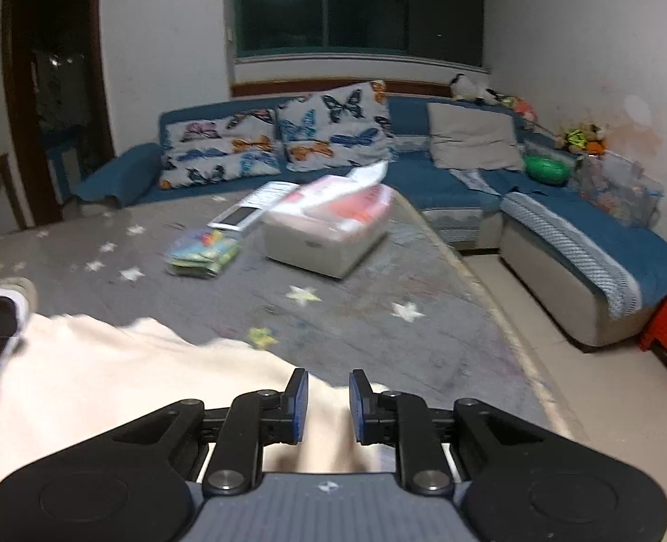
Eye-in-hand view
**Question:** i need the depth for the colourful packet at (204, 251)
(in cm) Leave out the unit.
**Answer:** 33

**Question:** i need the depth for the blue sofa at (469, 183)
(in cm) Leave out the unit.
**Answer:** 163

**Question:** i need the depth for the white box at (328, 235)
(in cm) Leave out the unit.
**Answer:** 30

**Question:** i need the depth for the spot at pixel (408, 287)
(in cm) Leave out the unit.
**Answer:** 31

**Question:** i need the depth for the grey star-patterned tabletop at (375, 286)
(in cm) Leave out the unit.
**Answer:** 31

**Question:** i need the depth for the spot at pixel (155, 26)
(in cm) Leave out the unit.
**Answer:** 151

